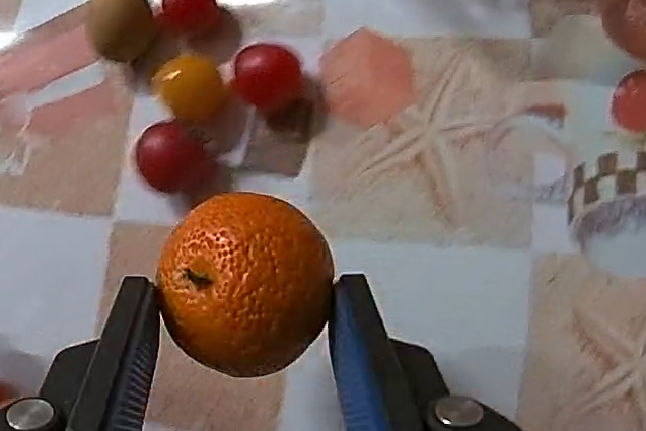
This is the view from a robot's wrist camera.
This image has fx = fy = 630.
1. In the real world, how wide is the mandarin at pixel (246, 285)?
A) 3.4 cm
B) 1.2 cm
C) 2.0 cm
A)
